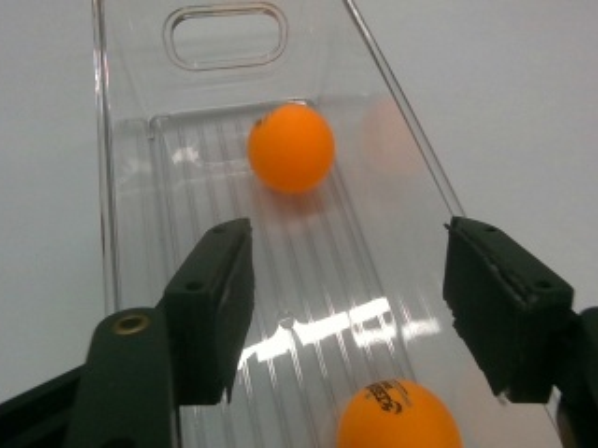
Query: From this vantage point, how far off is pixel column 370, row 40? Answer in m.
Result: About 0.263 m from the camera.
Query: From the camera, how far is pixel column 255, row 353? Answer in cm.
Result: 16.8 cm or so.
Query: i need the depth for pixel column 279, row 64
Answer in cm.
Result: Roughly 24.8 cm.
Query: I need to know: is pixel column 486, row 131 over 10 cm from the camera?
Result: Yes
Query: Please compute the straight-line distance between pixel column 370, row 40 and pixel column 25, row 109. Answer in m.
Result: Best guess: 0.205 m.
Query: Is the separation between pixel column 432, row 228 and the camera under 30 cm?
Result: Yes
